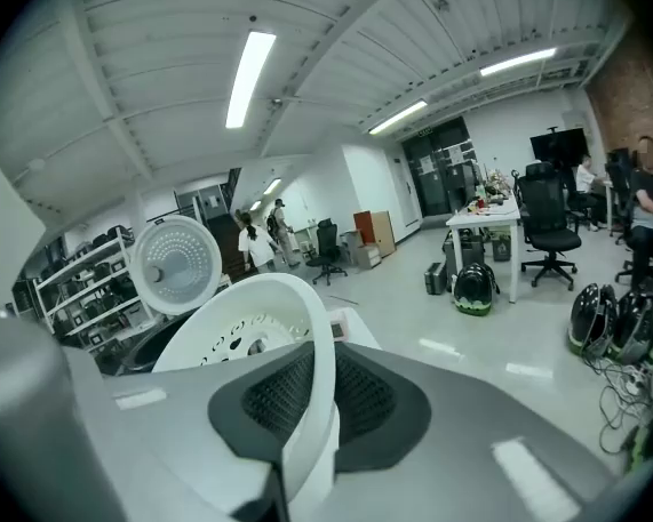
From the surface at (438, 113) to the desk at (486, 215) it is 3442mm.
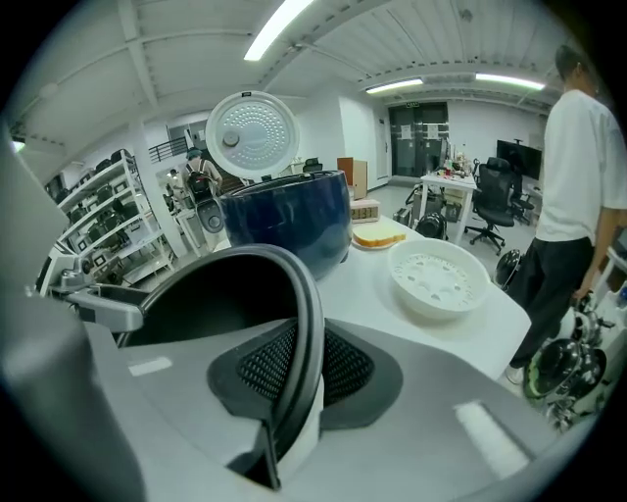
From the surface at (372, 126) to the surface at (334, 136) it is 1374mm.
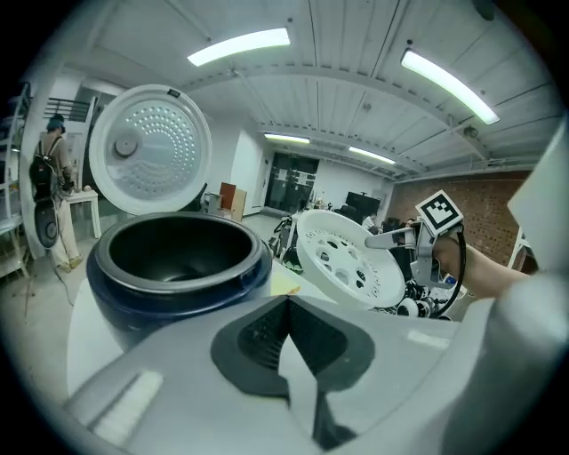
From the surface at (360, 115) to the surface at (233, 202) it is 3261mm.
